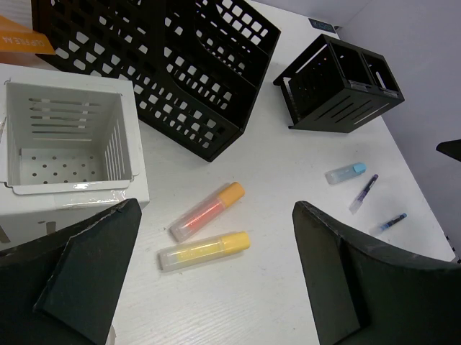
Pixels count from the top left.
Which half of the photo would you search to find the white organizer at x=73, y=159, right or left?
left

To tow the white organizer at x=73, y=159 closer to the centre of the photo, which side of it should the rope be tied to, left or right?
right

